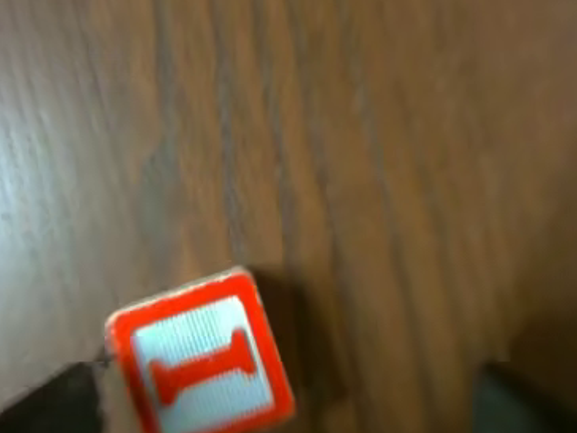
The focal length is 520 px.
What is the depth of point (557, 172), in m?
0.142
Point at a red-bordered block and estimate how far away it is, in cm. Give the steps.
Pixel: (192, 343)
Edge pixels: (130, 389), (272, 340)
Size in pixels = √((272 - 130)² + (389 - 340)²) = 150 px
Real size ≈ 2.8 cm
Distance from the camera = focal length × real size / size in pixels = 520 × 2.8 / 150 = 9.7 cm
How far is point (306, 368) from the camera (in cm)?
13.2
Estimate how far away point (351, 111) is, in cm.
13.9
